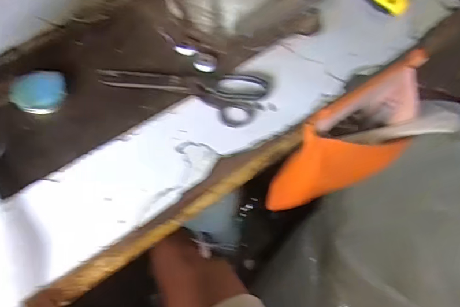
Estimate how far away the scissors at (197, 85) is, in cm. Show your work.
Opposite edges: (100, 81), (270, 86)
Physical size parallel to the image plane ≈ 19.6 cm
Size in pixels = √((270 - 100)² + (86 - 81)²) = 170 px
Focal length ≈ 370 px
Distance from the camera = focal length × physical size / size in pixels = 370 × 19.6 / 170 = 42.7 cm
